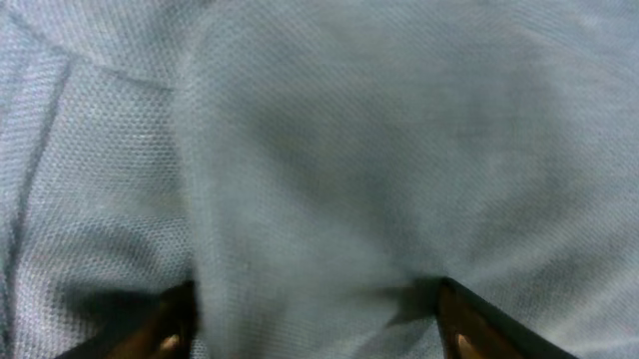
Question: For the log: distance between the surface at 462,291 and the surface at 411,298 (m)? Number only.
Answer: 0.017

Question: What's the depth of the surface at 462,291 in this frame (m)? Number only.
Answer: 0.083

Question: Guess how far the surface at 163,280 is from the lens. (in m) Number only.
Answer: 0.084

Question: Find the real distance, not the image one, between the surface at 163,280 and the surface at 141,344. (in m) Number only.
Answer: 0.020

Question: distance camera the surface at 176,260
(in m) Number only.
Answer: 0.083

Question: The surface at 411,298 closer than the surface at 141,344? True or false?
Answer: False

